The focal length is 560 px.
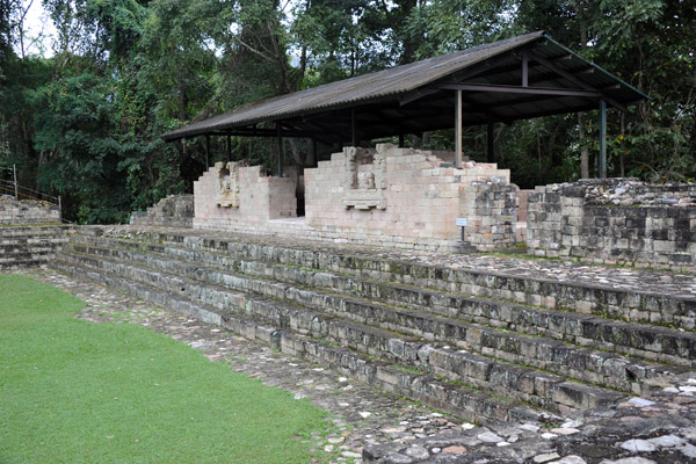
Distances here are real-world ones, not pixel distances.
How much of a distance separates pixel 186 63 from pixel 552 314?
19647 millimetres

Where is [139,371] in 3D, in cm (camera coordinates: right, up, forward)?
(-250, -168, 671)

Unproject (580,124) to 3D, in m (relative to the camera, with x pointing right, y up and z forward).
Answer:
(6.41, 2.96, 15.42)

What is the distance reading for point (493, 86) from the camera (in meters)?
9.88

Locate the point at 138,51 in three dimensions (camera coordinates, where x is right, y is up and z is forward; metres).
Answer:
(-9.43, 8.12, 25.20)

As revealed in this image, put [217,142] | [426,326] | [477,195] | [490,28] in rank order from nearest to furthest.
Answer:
[426,326], [477,195], [490,28], [217,142]

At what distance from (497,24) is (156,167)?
16.9 meters

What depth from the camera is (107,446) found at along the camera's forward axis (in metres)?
4.66

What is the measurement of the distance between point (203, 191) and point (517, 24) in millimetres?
10473

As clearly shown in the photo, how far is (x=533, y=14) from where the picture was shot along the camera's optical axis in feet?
53.0

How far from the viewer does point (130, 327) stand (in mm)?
9180

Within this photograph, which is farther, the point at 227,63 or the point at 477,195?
the point at 227,63

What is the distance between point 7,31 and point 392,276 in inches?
1034

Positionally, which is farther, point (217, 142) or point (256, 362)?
point (217, 142)

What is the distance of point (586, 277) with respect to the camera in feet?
21.3

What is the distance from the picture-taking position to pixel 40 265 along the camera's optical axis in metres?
17.8

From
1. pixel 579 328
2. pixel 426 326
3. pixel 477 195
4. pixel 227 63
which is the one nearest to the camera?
pixel 579 328

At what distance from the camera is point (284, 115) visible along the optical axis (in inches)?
512

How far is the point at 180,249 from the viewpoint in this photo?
12.9 m

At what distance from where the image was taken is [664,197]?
7539 mm

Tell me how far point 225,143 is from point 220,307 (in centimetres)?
1827

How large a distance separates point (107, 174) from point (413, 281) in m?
22.5

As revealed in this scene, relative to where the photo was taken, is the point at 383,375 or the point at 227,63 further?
the point at 227,63
